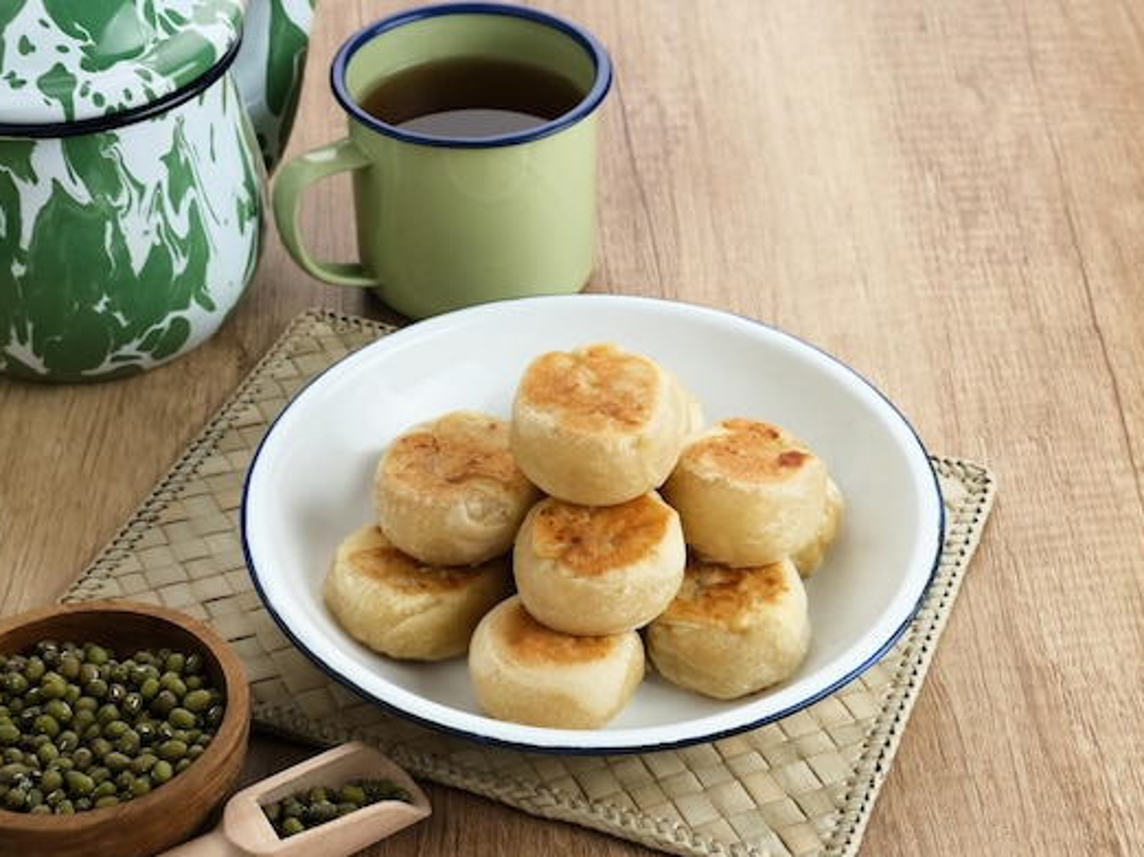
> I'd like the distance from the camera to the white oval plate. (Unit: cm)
80.6
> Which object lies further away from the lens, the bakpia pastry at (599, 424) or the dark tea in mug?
dark tea in mug
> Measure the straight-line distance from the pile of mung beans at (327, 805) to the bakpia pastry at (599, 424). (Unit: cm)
12.4
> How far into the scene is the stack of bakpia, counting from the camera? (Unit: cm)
68.9
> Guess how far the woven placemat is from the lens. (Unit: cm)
70.3
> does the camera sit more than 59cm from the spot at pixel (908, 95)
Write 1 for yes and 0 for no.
1
